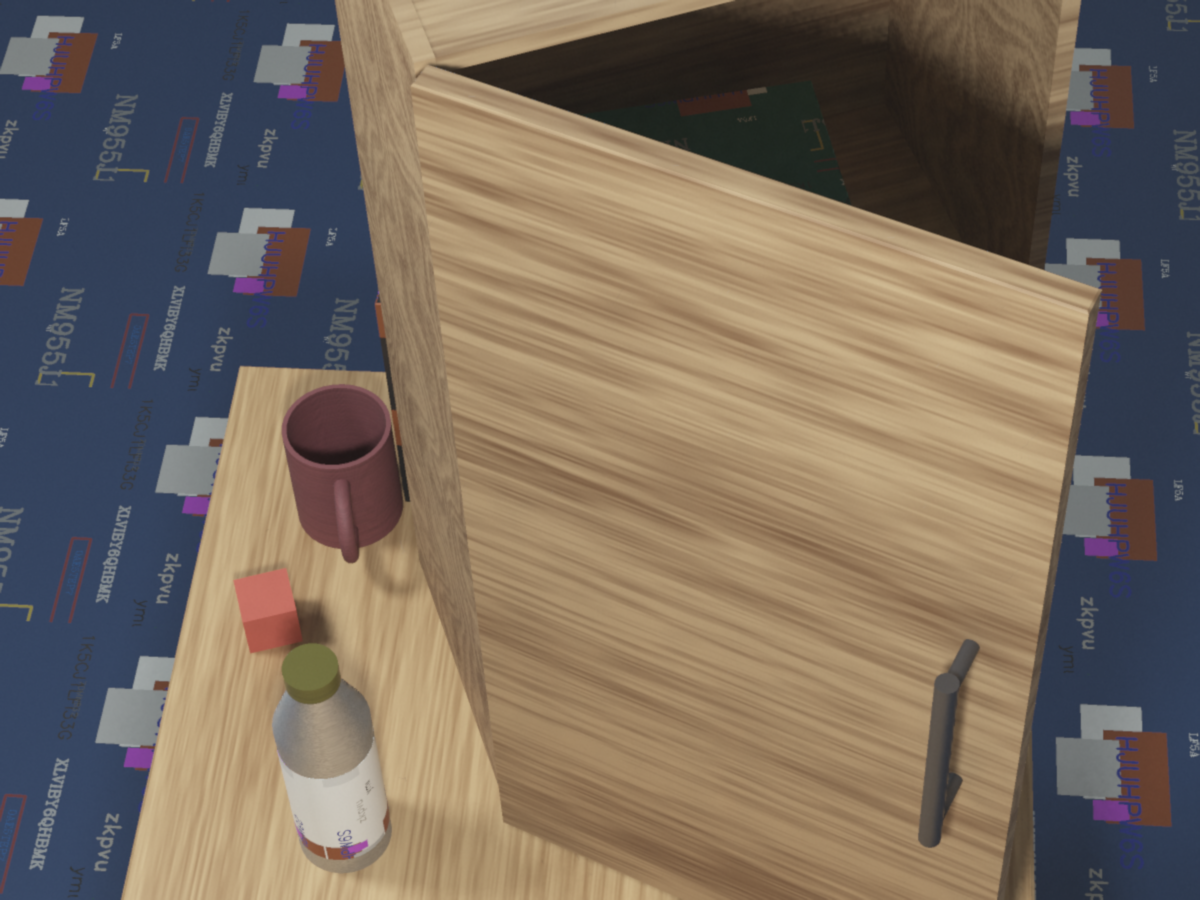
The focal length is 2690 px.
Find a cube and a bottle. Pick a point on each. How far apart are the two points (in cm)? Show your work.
Cube: pixel (268, 610), depth ≈ 160.5 cm
Bottle: pixel (330, 763), depth ≈ 143.9 cm
Offset across the image ≈ 9.0 cm
Depth offset = 160.5 - 143.9 = 16.6 cm
Straight-line distance = sqrt(offset across the image^2 + depth offset^2) = sqrt(9.0^2 + 16.6^2) = 18.9 cm
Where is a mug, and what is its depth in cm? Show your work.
Location: (348, 490)
Edges: (328, 386), (360, 547)
Apparent size = sqrt((360 - 328)^2 + (547 - 386)^2) = 164 px
True size ≈ 10.1 cm
Depth = focal length * true size / apparent size = 2690 * 10.1 / 164 = 165.7 cm
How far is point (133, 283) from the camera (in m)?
2.78
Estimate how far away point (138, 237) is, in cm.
281.9
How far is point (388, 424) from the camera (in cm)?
163.0
